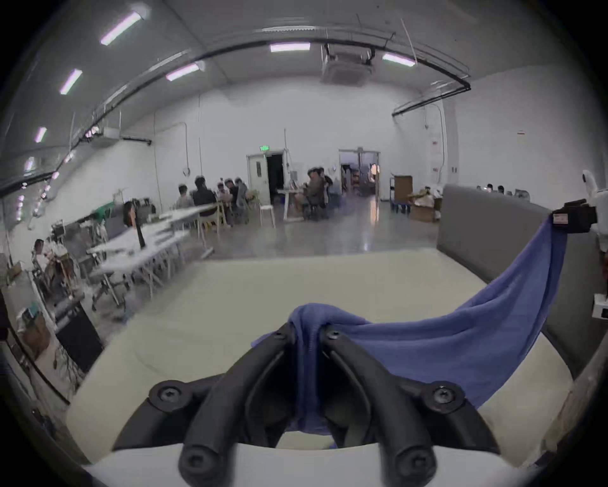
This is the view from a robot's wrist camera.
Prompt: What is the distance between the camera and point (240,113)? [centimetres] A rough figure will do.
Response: about 544 cm

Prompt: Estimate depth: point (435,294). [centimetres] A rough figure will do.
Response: about 73 cm

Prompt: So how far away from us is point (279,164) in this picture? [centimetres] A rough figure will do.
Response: about 626 cm

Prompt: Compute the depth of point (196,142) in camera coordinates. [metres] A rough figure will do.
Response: about 5.69 m

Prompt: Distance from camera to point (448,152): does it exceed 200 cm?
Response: yes

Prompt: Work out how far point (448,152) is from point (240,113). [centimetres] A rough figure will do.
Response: about 825 cm

